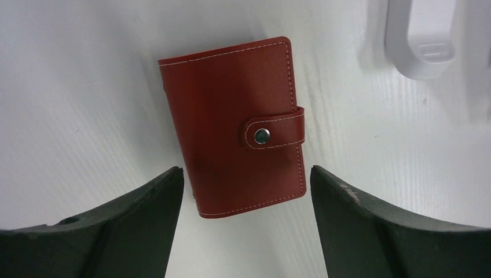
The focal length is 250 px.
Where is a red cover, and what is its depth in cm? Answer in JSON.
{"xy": [229, 84], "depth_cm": 13.7}
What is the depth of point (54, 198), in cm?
16.5
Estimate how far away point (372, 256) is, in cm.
7.4
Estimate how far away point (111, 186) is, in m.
0.168
